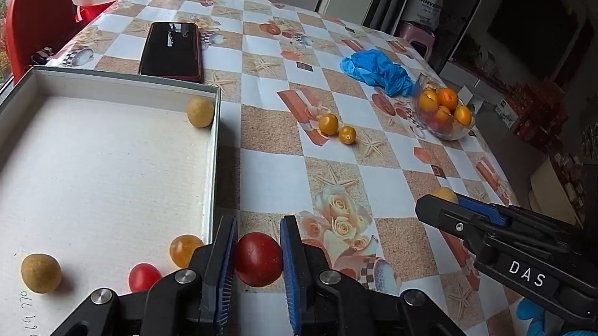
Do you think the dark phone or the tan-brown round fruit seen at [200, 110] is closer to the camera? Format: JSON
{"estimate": "tan-brown round fruit"}
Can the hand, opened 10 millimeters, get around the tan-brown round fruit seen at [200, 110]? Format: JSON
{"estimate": false}
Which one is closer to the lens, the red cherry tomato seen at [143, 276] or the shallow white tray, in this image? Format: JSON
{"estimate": "red cherry tomato"}
